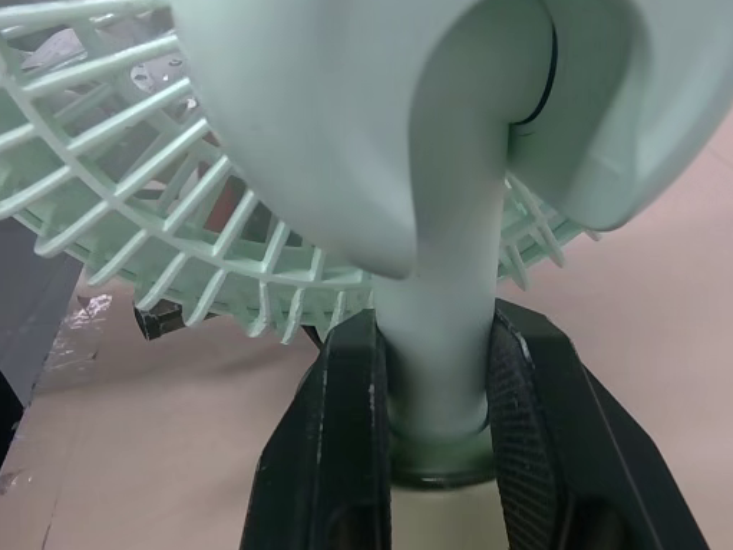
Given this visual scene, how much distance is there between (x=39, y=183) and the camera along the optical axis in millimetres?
73

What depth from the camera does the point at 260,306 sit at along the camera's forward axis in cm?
9.3

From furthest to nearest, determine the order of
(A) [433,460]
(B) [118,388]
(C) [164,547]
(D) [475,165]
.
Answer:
(B) [118,388], (C) [164,547], (A) [433,460], (D) [475,165]

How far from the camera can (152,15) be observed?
7.6 cm

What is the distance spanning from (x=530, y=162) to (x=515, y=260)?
0.123ft

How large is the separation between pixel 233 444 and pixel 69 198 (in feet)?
0.524

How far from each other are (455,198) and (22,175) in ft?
0.185

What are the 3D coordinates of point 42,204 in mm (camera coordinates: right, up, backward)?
(-44, 10, -77)

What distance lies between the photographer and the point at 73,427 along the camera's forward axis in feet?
0.777

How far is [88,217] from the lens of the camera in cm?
7.8

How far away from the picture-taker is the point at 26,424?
0.793ft

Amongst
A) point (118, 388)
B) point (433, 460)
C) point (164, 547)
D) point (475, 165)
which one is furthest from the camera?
point (118, 388)

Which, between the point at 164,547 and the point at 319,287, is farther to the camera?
the point at 164,547

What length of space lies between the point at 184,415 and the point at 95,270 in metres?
0.163

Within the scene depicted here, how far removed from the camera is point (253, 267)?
0.277ft

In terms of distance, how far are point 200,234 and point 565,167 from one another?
5.2 centimetres

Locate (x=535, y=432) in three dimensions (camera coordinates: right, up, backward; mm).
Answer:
(19, -18, -63)

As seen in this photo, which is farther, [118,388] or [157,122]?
[118,388]

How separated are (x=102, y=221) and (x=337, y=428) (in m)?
0.045

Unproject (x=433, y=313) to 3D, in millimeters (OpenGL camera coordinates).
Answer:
(9, -5, -76)

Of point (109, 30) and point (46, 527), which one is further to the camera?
point (46, 527)

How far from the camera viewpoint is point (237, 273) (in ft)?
0.280

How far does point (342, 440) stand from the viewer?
0.209 ft
